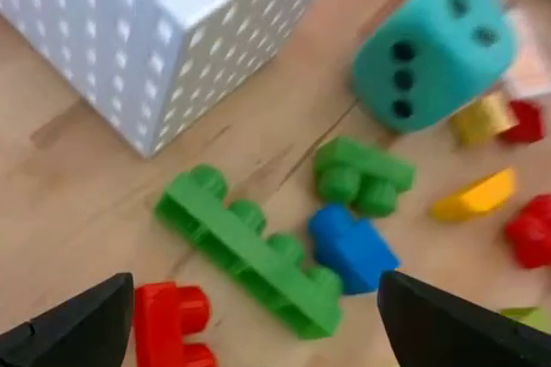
How far left/right must the TCP travel to sit in line with the blue brick at (349, 244)? Give it in cm. Reply in plain English. Approximately 6.7 cm to the right.
am I lined up on the small green brick at (363, 176) to within 4 cm no
Left/right offset of the red brick at (173, 345) with respect to the end effector? Give it in cm. Reply in plain English. 3.6 cm to the left, roughly.
What's the distance from the claw tips to the long green brick at (250, 254)? Give it in cm. Reply in plain English. Approximately 11.1 cm.
Does the hand have to go higher or lower in its camera image to point at the red brick at (173, 345)? Reply in plain English. Nudge it down.
